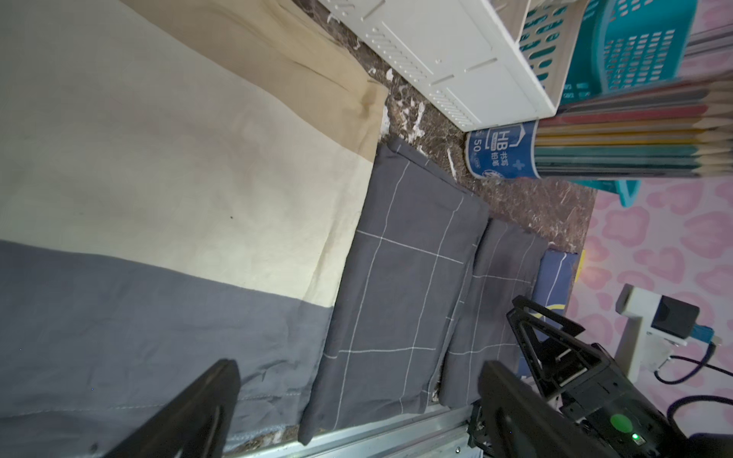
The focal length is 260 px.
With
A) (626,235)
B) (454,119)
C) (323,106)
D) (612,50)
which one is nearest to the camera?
(323,106)

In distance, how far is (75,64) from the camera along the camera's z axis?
0.396ft

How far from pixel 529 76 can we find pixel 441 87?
67 millimetres

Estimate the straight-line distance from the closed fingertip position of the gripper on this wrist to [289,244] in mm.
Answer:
103

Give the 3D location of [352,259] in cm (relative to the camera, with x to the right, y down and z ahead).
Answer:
(-0.5, 2.5, 21.4)

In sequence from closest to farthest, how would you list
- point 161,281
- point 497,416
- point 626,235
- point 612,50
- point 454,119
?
point 497,416 < point 161,281 < point 454,119 < point 612,50 < point 626,235

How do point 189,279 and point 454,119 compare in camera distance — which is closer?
point 189,279

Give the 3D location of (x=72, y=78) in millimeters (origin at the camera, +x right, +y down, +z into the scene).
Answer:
(-135, -66, 120)

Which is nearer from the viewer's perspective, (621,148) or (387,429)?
(621,148)

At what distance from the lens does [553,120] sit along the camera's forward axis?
0.229m

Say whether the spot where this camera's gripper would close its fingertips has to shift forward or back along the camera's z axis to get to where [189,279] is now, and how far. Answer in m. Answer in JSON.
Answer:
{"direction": "forward", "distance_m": 0.055}

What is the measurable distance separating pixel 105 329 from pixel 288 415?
0.127 metres

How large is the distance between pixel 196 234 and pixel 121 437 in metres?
0.108

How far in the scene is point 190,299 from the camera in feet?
0.493

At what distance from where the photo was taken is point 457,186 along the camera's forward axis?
293 mm

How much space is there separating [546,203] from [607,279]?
0.353m

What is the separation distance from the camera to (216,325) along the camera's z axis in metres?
0.158

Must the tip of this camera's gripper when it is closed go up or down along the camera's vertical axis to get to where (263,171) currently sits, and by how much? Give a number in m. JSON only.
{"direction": "up", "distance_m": 0.085}

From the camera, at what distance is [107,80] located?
12.7 centimetres

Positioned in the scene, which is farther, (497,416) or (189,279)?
(189,279)

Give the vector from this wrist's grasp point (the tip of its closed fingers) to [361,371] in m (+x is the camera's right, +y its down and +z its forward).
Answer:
(0.002, 0.071, 0.137)

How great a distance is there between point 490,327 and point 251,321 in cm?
33.8

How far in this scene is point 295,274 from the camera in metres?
0.183

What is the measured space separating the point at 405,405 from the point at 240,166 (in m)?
0.274

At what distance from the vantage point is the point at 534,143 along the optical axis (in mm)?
240

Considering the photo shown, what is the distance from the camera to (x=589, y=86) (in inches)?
9.67

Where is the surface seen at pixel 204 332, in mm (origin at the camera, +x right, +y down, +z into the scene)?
(-93, 59, 154)
